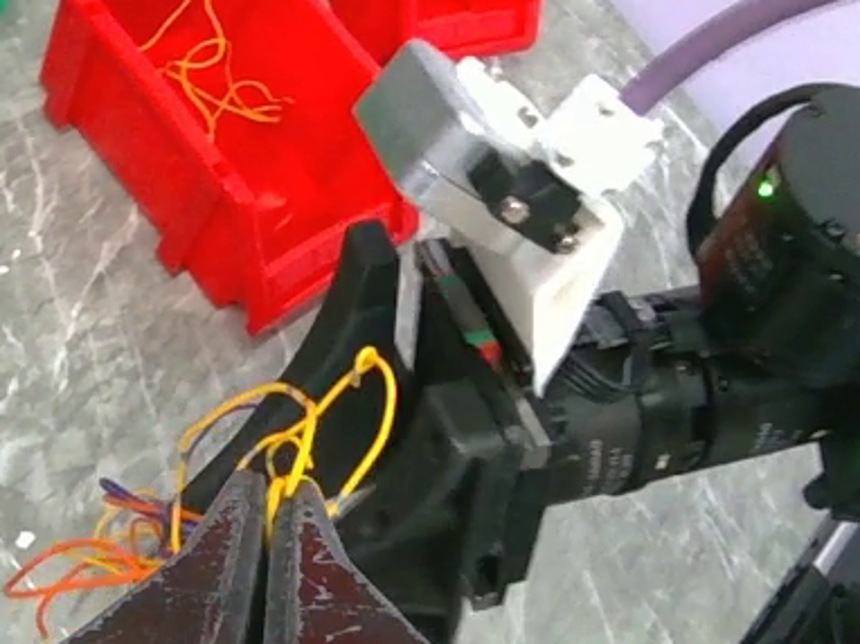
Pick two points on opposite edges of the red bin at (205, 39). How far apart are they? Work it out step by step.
Physical size ≈ 12.9 cm
Edge pixels: (118, 177), (330, 13)
Size in the image = √((330 − 118)² + (177 − 13)²) = 268 px
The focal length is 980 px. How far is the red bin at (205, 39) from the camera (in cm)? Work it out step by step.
Depth = focal length × physical size / size in the image = 980 × 12.9 / 268 = 47.2 cm
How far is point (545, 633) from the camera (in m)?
0.469
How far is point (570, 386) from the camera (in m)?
0.260
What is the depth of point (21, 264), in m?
0.431
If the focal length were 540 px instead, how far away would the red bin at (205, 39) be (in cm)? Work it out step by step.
Depth = focal length × physical size / size in the image = 540 × 12.9 / 268 = 26.0 cm
